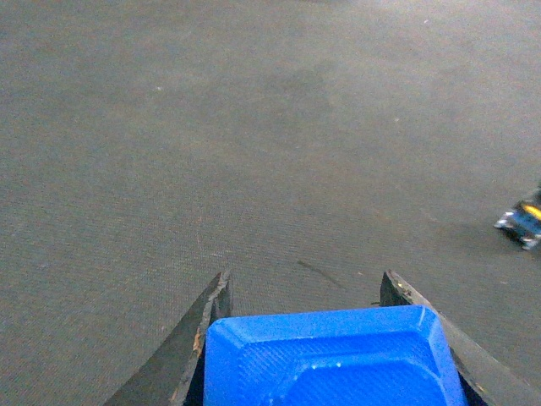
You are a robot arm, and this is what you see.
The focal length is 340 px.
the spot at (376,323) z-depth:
2.6 in
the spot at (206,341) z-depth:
2.7 in
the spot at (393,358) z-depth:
2.5 in
